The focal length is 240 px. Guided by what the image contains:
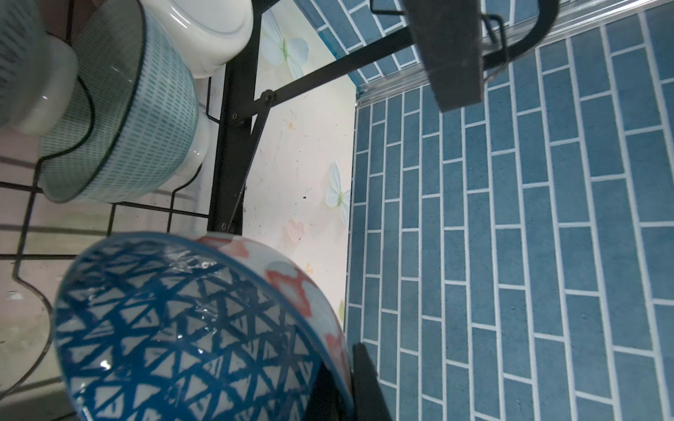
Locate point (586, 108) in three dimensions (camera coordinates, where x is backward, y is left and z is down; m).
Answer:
(-0.370, -0.385, -0.160)

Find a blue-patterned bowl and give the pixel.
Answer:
[174,328]

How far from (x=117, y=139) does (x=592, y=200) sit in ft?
1.727

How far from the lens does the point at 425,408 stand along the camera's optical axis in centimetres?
41.1

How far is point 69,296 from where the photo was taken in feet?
0.278

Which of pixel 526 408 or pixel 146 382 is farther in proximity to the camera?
pixel 526 408

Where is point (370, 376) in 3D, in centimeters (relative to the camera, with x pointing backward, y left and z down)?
(-7.5, -1.0, 4.7)

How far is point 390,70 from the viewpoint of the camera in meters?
0.536

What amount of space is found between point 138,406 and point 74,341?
3.7cm

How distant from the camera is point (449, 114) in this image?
488 millimetres

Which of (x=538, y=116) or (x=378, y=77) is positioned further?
(x=378, y=77)

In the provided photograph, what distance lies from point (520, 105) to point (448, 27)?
472mm

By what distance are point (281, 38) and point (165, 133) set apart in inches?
12.05

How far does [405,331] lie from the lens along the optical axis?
0.452 meters

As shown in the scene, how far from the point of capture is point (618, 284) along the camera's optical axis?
0.316 meters

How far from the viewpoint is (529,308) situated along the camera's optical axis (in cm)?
36.0

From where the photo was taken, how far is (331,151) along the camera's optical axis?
44.9 centimetres
